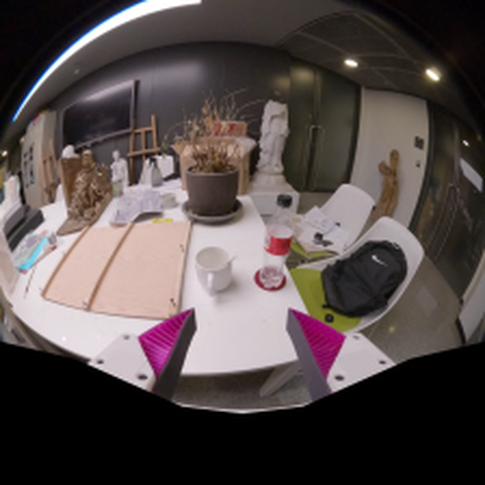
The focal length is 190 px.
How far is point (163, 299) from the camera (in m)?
0.431
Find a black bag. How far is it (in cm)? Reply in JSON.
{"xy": [362, 284], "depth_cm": 72.0}
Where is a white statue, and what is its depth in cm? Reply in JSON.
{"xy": [118, 167], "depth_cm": 200.2}
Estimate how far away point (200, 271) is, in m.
0.434
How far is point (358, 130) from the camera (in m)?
2.880
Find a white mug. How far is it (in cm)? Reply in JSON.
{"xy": [213, 260], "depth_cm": 50.1}
